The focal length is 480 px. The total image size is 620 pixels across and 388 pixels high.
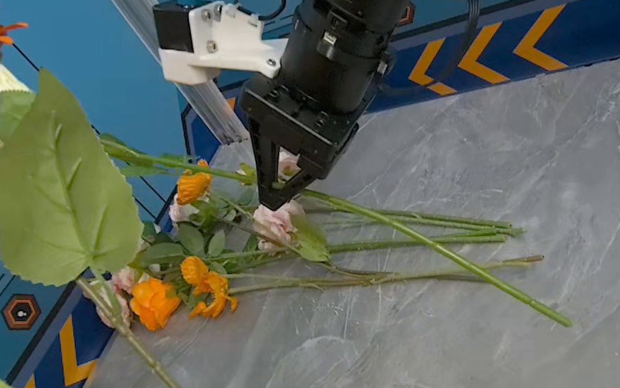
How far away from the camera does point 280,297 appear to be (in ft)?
1.957

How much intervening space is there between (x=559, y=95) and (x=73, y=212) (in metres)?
0.563

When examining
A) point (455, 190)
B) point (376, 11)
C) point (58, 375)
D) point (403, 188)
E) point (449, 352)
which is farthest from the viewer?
point (58, 375)

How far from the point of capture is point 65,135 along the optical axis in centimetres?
23.7

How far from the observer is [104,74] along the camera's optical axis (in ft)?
2.638

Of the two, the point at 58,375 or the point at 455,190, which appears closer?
the point at 455,190

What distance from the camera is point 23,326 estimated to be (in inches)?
26.00

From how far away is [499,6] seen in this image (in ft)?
2.140

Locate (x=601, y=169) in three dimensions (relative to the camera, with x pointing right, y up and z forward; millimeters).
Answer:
(311, 24, 484)

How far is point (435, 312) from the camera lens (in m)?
0.472

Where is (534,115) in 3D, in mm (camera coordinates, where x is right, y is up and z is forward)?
(284, 91, 583)

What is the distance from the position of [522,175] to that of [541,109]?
10.7 cm

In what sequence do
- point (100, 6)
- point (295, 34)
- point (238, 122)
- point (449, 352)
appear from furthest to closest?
point (238, 122) → point (100, 6) → point (449, 352) → point (295, 34)

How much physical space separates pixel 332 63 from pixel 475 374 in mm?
289

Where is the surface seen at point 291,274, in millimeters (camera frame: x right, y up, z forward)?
(-21, -98, 614)

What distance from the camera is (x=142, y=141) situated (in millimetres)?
851

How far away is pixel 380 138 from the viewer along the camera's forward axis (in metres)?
0.709

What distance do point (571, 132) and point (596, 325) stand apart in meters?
0.238

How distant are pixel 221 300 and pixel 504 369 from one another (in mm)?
354

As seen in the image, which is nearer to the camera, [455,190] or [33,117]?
[33,117]

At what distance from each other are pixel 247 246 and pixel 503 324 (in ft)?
1.192

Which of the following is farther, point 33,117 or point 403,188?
point 403,188

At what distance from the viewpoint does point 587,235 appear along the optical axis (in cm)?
44.4
